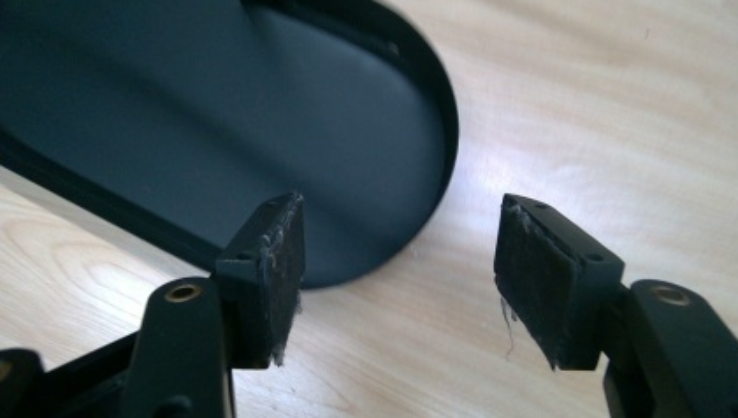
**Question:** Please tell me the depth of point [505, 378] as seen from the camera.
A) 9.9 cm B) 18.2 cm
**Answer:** B

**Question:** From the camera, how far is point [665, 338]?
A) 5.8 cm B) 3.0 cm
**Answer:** A

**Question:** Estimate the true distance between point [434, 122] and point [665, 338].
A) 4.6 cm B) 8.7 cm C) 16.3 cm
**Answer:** C

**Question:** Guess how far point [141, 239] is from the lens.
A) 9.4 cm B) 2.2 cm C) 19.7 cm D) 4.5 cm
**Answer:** C

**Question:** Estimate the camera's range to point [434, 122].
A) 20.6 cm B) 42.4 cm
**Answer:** A

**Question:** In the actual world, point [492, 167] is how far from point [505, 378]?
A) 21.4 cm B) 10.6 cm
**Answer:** B

